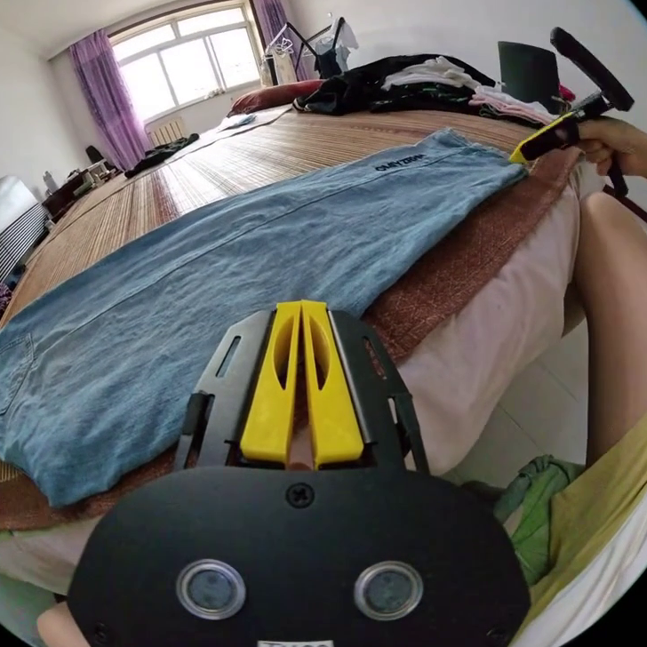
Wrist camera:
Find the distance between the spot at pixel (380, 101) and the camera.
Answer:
The z-distance from the camera to the spot at pixel (380, 101) is 102.4 centimetres.
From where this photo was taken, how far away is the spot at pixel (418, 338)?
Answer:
Seen from the camera, the spot at pixel (418, 338) lies at a depth of 28.1 centimetres.
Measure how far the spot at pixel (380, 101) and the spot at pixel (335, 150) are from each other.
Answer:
The actual distance between the spot at pixel (380, 101) and the spot at pixel (335, 150) is close to 74.5 centimetres.
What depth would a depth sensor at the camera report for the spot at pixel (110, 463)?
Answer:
The spot at pixel (110, 463) sits 19.3 centimetres from the camera.
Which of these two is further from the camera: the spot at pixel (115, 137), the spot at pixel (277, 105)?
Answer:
For the spot at pixel (115, 137) versus the spot at pixel (277, 105), the deeper object is the spot at pixel (115, 137).
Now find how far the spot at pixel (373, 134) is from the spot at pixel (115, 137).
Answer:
The distance of the spot at pixel (115, 137) from the spot at pixel (373, 134) is about 615.9 centimetres.
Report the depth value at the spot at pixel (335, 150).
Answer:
The camera sees the spot at pixel (335, 150) at a depth of 72.4 centimetres.
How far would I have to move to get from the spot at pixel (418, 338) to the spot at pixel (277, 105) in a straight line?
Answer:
A string stretched from the spot at pixel (418, 338) to the spot at pixel (277, 105) would measure 274.0 centimetres.
